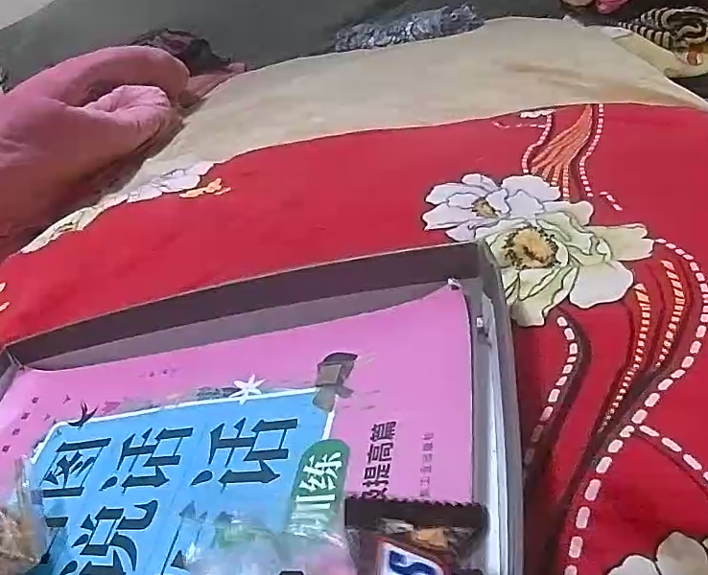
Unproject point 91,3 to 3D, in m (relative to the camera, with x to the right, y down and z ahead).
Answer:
(-0.992, -1.163, 1.941)

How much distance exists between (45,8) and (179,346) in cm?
237.4

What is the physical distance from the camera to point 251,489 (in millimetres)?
204

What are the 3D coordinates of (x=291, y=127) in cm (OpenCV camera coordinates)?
(-8.5, -22.0, 78.1)

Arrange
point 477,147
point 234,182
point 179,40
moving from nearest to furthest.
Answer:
1. point 477,147
2. point 234,182
3. point 179,40

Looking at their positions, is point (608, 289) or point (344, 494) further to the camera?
point (608, 289)

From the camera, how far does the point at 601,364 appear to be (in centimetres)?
20.4

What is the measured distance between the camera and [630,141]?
0.435 m

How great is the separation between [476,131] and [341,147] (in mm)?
134

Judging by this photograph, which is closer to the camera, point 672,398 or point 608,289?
point 672,398

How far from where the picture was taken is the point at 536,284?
0.882 feet

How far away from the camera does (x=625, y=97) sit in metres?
0.591

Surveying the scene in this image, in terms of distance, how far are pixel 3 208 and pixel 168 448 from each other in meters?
0.678

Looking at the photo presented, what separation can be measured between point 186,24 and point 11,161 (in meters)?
1.414

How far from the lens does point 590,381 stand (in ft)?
0.654

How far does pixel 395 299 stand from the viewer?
274 mm

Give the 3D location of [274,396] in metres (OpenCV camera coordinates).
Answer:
(-0.034, 0.046, 0.250)

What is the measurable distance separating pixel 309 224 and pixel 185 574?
283 mm

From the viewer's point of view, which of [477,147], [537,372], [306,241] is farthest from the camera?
[477,147]

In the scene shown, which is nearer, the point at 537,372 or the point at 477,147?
the point at 537,372

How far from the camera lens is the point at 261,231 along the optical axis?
0.435 meters

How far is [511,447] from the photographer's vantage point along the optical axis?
15.7cm

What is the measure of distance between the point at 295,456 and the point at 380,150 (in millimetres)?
378
